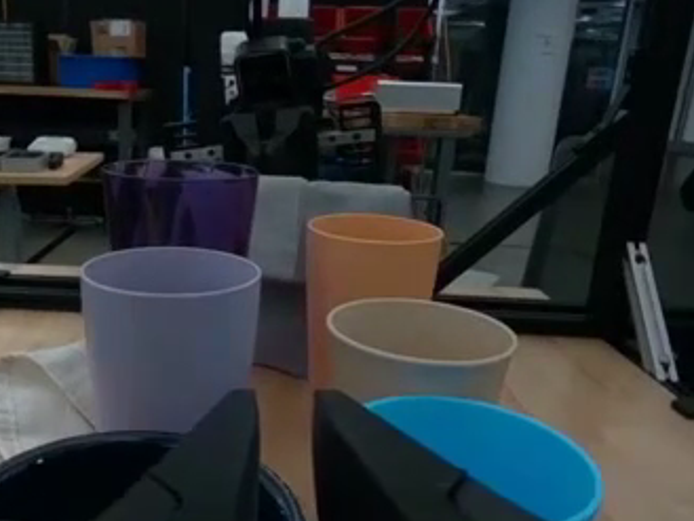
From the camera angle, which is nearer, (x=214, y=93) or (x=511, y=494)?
(x=511, y=494)

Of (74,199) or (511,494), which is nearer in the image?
(511,494)

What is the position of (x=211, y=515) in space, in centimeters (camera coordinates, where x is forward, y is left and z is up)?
(6.3, 1.3, -2.4)

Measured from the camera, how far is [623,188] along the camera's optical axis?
2.528 feet

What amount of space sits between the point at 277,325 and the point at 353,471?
0.420 metres

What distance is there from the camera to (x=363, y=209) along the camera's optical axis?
1.594ft

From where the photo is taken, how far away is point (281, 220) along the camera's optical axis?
469mm

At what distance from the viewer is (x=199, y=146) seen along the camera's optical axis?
1.881ft

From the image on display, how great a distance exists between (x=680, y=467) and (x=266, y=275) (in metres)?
0.338

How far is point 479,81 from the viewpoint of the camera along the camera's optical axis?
5.539m

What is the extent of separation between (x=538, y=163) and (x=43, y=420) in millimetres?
5566

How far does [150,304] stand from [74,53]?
5326mm

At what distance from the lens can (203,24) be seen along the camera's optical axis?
5.047 m

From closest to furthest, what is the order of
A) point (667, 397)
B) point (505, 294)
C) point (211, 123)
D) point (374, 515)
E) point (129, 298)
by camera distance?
point (374, 515) → point (129, 298) → point (211, 123) → point (667, 397) → point (505, 294)

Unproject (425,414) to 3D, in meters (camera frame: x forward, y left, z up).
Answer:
(0.275, -0.030, -0.061)

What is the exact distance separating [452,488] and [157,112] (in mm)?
5386

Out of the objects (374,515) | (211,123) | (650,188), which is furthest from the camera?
(650,188)

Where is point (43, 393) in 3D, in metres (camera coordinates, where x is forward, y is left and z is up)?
(0.436, 0.207, -0.090)

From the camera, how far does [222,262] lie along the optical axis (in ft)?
1.038

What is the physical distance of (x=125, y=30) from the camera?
194.90 inches

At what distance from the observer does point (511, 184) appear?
569.3cm

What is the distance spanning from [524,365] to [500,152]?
16.863ft

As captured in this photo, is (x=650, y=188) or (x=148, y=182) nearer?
(x=148, y=182)
